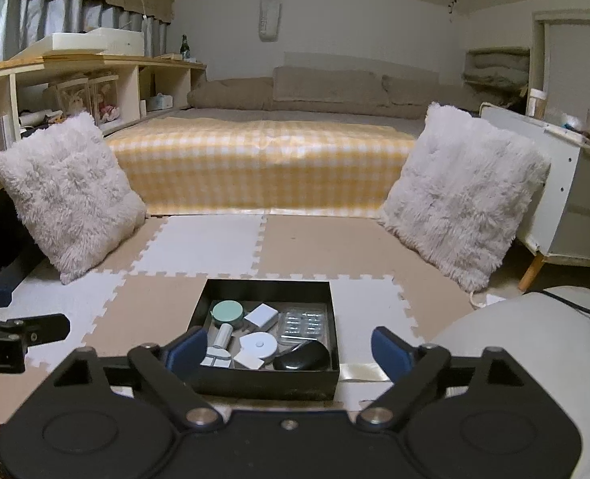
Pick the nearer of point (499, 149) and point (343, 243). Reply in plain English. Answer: It looks like point (499, 149) is nearer.
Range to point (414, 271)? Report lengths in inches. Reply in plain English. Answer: Roughly 24.0 inches from the viewpoint.
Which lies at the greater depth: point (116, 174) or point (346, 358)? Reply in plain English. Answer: Looks like point (116, 174).
